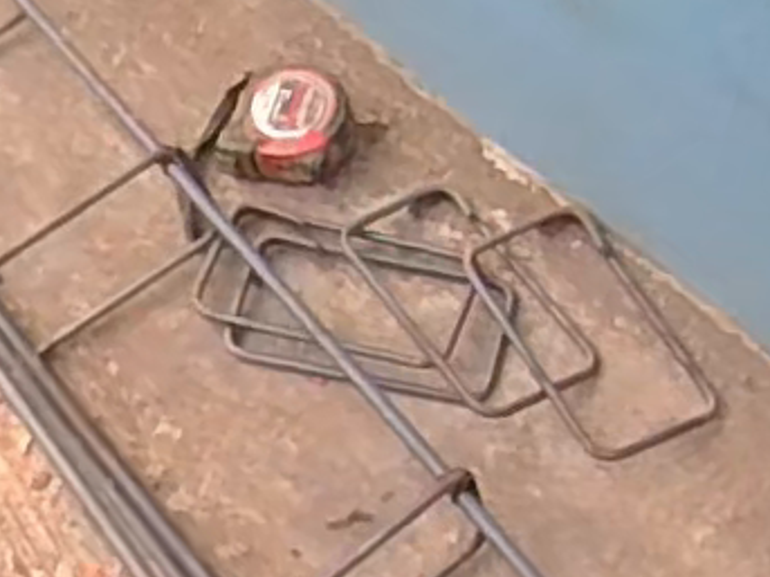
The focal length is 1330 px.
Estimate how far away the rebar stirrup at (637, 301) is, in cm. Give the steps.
Opposite edges: (511, 224), (663, 444)
True size ≈ 14.1 cm
Size in the image = √((663 - 511)² + (444 - 224)²) = 267 px
Distance from the camera = focal length × true size / size in the image = 1330 × 14.1 / 267 = 70.2 cm
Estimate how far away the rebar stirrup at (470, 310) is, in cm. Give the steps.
Opposite edges: (367, 209), (538, 404)
True size ≈ 14.0 cm
Size in the image = √((538 - 367)² + (404 - 209)²) = 259 px
Distance from the camera = focal length × true size / size in the image = 1330 × 14.0 / 259 = 71.9 cm
